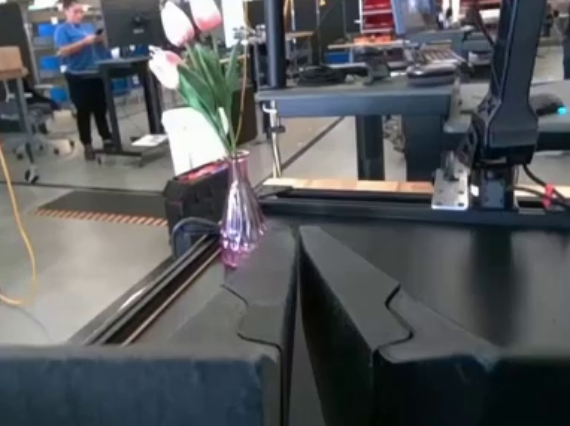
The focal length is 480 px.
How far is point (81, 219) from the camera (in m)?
3.230
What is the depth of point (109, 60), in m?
4.168
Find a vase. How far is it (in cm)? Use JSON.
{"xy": [243, 222], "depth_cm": 61.6}
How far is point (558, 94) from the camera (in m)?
1.189
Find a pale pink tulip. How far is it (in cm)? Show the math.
Position in the image: (178, 29)
Edges: (166, 4), (185, 43)
Apparent span = √((185 - 166)² + (43 - 4)²) = 43 px
Real span ≈ 5.2 cm
Distance from the camera = focal length · real span / apparent span = 480 · 5.2 / 43 = 58.0 cm
